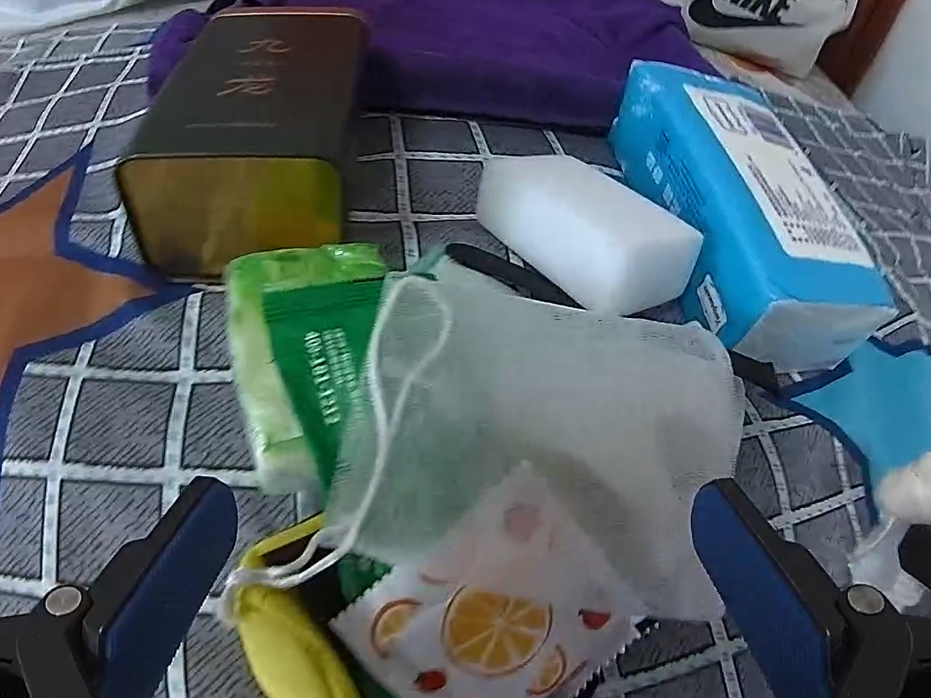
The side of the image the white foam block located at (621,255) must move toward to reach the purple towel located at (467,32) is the left.
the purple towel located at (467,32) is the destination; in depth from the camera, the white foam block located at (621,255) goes farther
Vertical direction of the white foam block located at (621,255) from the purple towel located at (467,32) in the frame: down
